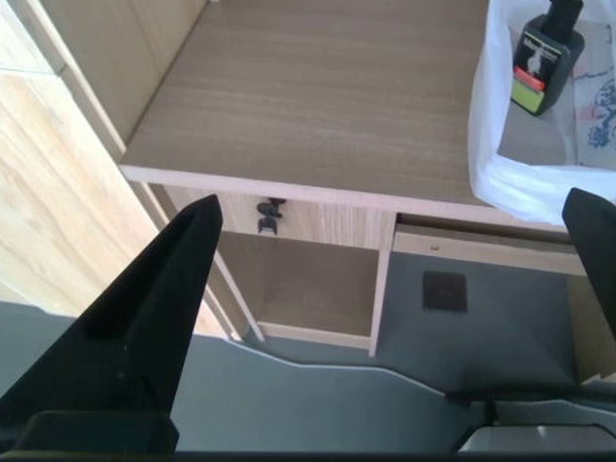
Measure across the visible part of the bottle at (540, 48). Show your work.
True size ≈ 6.0 cm
Edge pixels: (520, 38), (573, 64)
Size in pixels = √((573 − 520)² + (64 − 38)²) = 59 px
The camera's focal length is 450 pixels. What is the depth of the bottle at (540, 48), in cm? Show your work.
Depth = focal length × true size ÷ size in pixels = 450 × 6.0 ÷ 59 = 45.8 cm
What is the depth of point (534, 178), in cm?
37.7
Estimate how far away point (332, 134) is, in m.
0.50
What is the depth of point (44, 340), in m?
1.09
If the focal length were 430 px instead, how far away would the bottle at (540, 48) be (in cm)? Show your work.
Depth = focal length × true size ÷ size in pixels = 430 × 6.0 ÷ 59 = 43.7 cm
